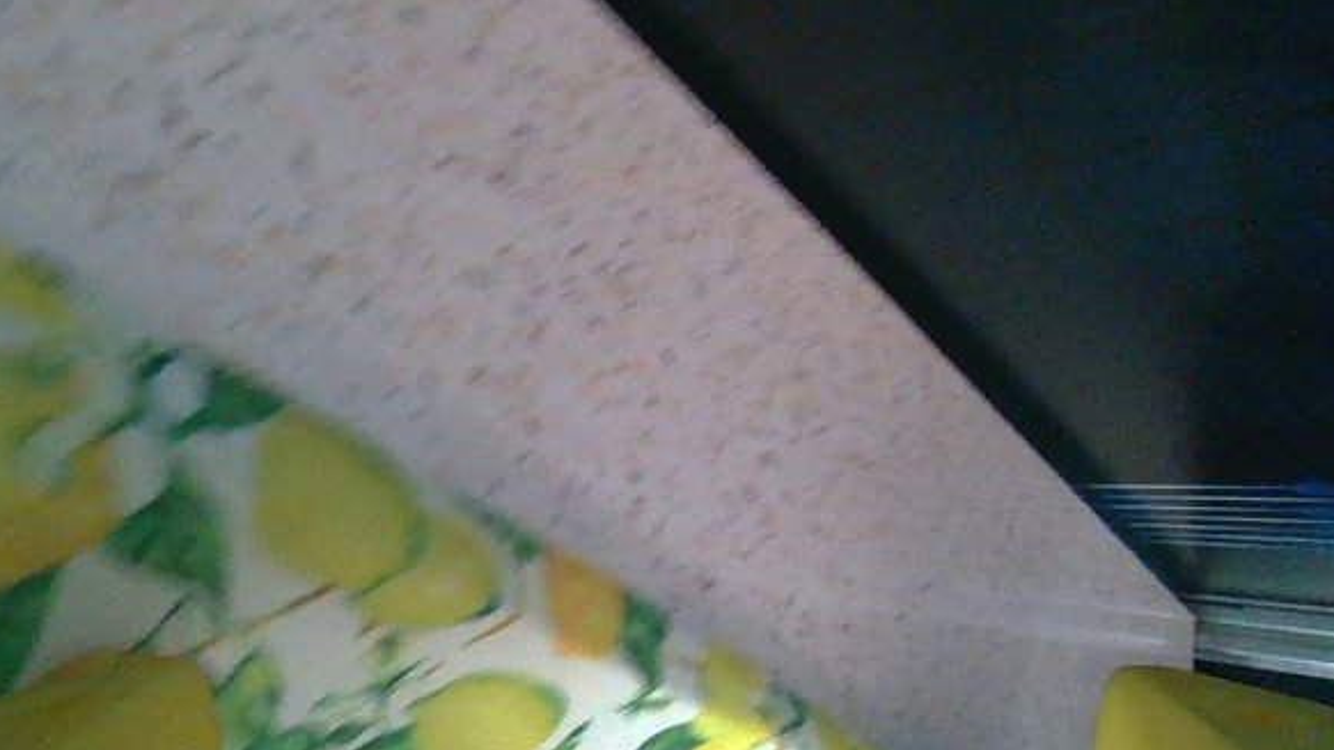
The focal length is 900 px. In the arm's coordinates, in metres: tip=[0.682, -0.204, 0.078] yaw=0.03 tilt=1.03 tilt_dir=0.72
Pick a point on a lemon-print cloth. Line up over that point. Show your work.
Lemon-print cloth: at (482, 741)
Going straight down, the gripper lands at: (411, 661)
Offset right in the picture ≈ 0.018 m
Offset up in the picture ≈ -0.016 m
Picture right, in the arm's axes = (cos(yaw), sin(yaw)) = (cos(0.03), sin(0.03)) = (1.000, 0.030)
Picture up, in the arm's axes = (-sin(yaw), cos(yaw)) = (-0.030, 1.000)
Move = offset right · picture right + offset up · picture up = 0.018 · (1.000, 0.030) + (-0.016) · (-0.030, 1.000) = (0.018, -0.015) m
Target = tip + move = (0.682, -0.204) + (0.018, -0.015) = (0.700, -0.219) m
Distance to move = √(0.018² + (-0.015)²) = 0.023 m
Lined up to begin with (within 0.02 m)? 0.023 ≥ 0.02, so no
